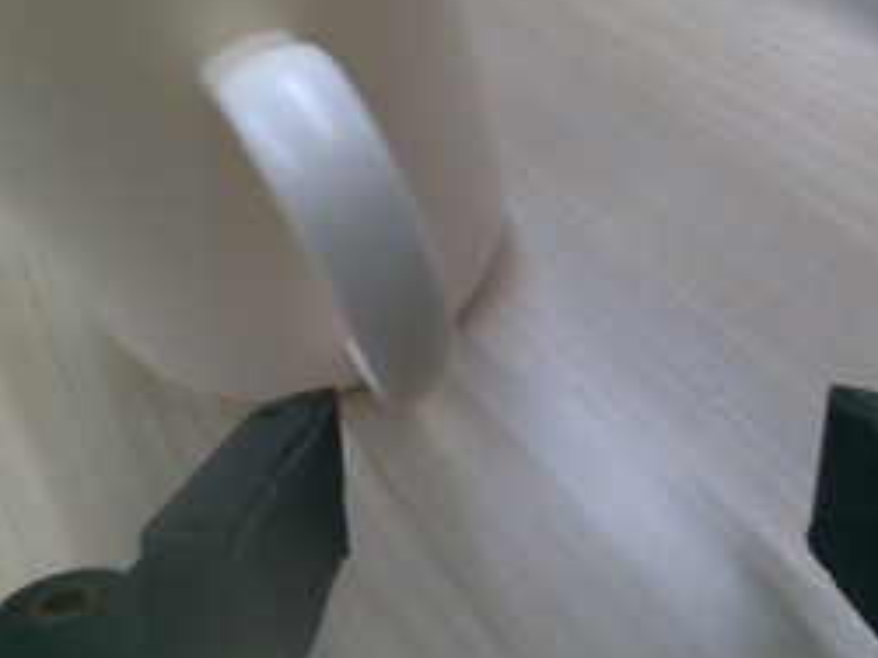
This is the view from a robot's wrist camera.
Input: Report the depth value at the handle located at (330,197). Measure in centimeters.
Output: 8.3cm
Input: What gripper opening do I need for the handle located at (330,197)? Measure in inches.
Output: 0.5in
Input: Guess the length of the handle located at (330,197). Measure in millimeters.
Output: 43mm
